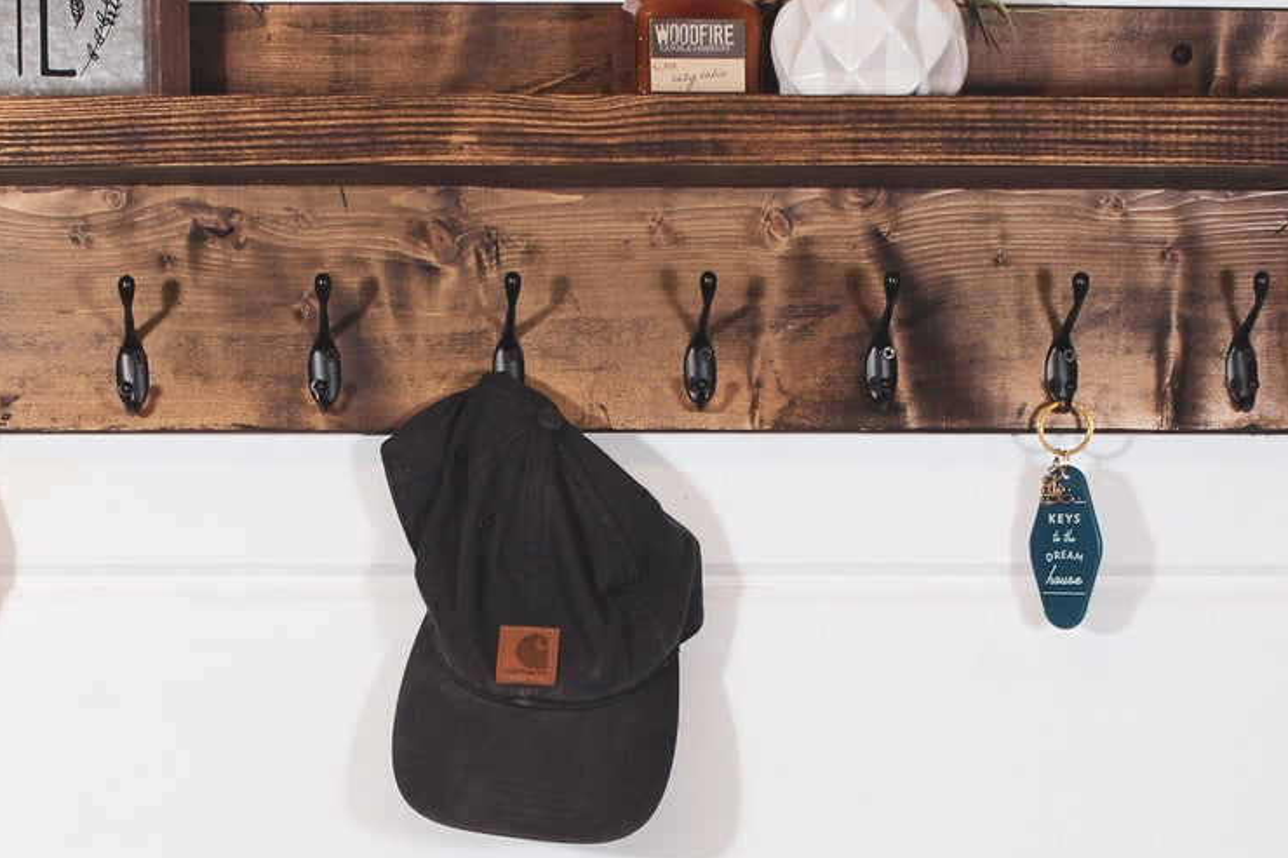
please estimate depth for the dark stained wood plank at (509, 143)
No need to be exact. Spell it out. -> One hundred fifty-eight centimetres
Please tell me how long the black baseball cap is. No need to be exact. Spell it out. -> Twenty-seven centimetres
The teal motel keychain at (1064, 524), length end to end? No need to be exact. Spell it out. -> Thirteen centimetres
